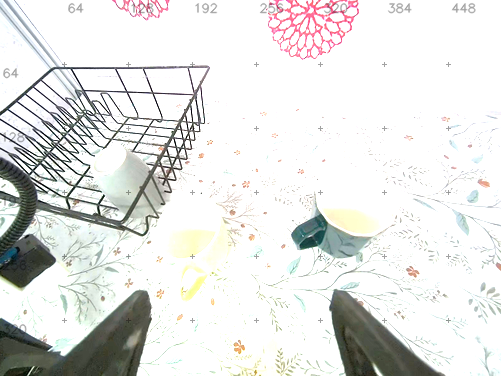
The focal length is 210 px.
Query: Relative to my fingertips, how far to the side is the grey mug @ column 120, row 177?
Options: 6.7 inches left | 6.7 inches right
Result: 6.7 inches left
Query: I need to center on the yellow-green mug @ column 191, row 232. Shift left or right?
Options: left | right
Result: left
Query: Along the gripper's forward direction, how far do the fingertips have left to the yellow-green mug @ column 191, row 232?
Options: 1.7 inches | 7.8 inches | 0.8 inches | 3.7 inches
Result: 7.8 inches
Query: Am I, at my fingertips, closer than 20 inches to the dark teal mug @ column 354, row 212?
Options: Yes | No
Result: Yes
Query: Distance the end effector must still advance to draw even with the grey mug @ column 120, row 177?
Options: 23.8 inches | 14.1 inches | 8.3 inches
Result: 8.3 inches
